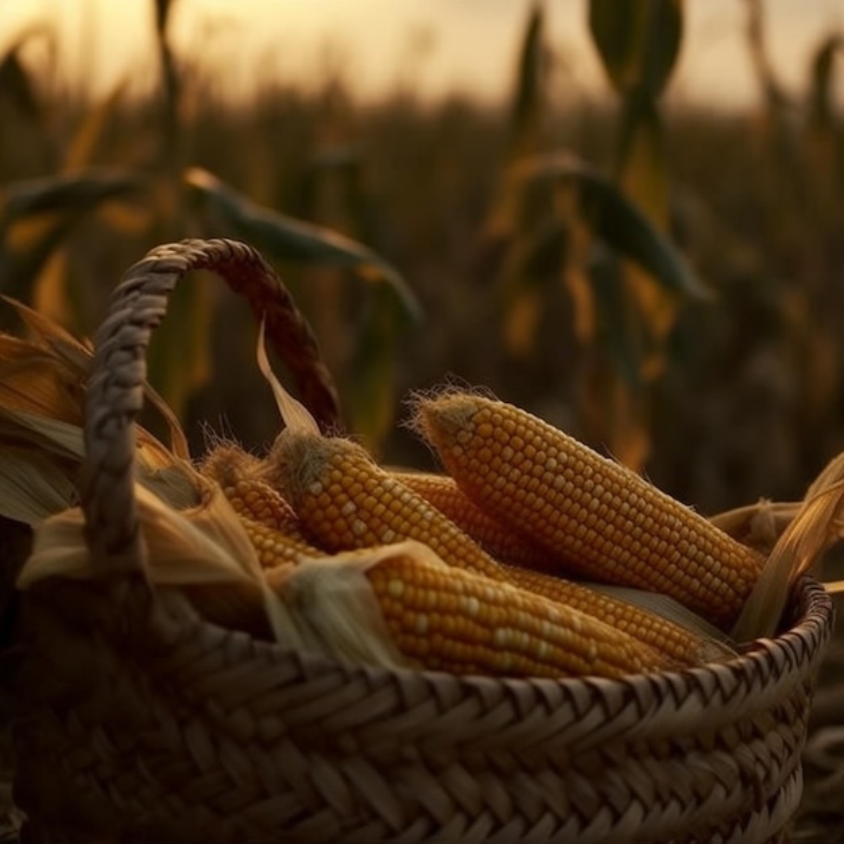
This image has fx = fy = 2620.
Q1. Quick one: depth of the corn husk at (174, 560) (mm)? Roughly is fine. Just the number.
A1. 1165

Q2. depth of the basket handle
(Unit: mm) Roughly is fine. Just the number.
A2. 1147

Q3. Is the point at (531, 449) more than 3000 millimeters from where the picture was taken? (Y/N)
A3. N

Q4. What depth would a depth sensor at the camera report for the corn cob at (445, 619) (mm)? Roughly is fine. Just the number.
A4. 1199

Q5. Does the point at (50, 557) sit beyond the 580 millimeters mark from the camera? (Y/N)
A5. Y

